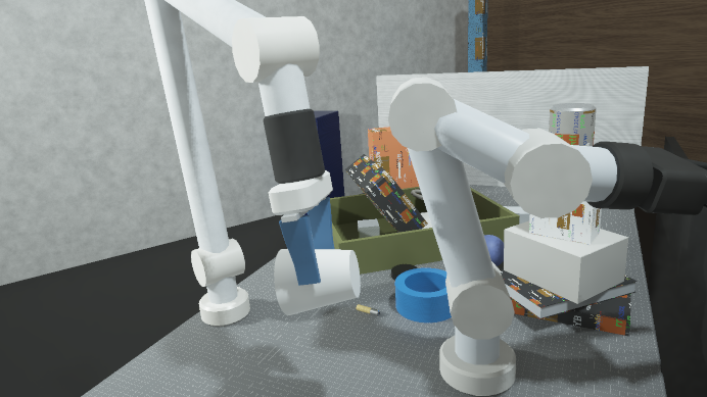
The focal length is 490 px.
> Please tell me the depth of the cup seen at <322, 293> as seen from the camera. Answer in m. Digits only.
0.55
> Point <361, 209> and the box seen at <566, 261>: which is further from the camera?
point <361, 209>
> Please determine how far apart the box seen at <566, 261> and the cup seen at <322, 293> are. Answer in m. Digits only.
0.43
> Quick one: depth of point <379, 249> in m? Digits only.
1.01
> Which is nearest the camera out of point <410, 181> and point <122, 361>?
point <410, 181>
> Any idea how far point <410, 181> is from point <184, 310> in m? Digits only.
1.44
> Kindly provide the distance between point <361, 209> and point <556, 101>. Answer in m. Digits only.
0.63
> Depth ordering question: point <184, 310> in front of point <344, 227> relative to the camera? Reply YES or NO.
NO
